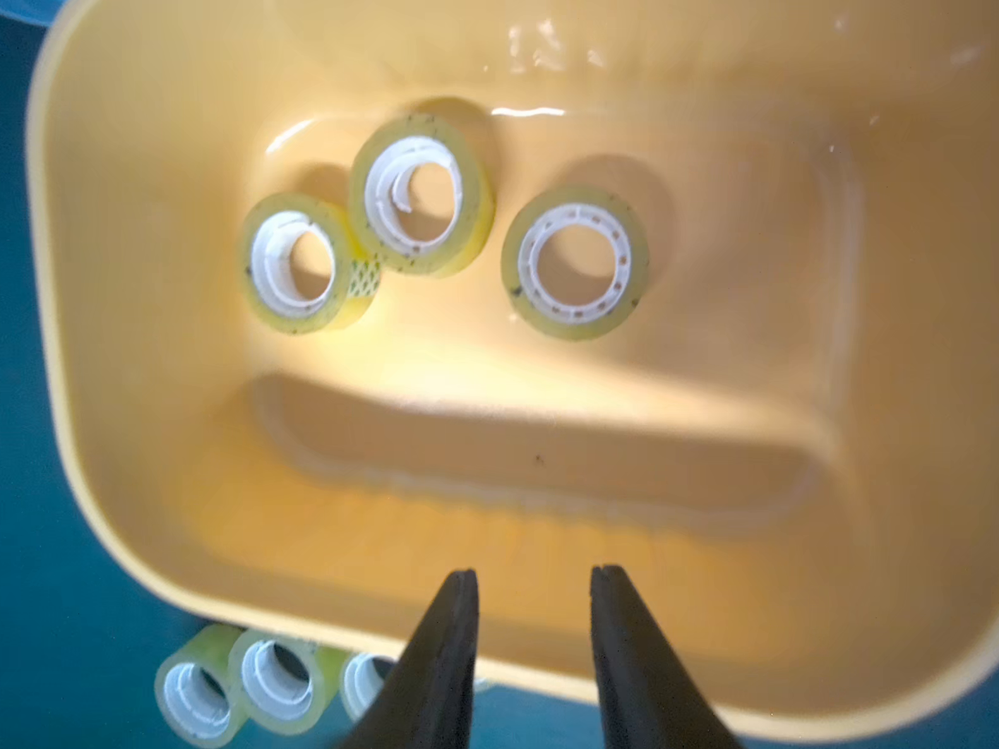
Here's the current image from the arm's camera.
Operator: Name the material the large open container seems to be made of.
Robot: Smooth, glossy plastic
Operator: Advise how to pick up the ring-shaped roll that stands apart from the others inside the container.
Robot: Grip it gently across its outer sides, keeping the fingers clear of the container walls.
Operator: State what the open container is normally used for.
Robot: It is normally used for holding and storing small items.
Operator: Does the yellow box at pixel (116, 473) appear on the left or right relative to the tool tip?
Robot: My answer: left.
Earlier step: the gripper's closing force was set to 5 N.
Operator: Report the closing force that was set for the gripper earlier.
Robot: The gripper's closing force was set to 5 N.
